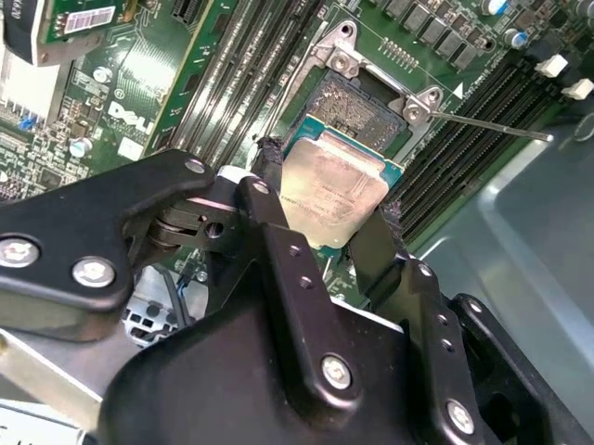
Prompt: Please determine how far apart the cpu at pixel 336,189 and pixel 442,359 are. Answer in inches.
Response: Approximately 3.1 inches.

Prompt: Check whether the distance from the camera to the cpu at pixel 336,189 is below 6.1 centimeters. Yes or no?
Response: No.

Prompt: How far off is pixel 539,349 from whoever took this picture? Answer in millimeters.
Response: Approximately 149 millimeters.

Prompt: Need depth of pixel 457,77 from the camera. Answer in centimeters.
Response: Approximately 18.3 centimeters.

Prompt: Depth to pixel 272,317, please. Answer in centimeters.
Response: Approximately 7.3 centimeters.

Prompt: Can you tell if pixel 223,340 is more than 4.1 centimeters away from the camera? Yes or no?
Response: Yes.

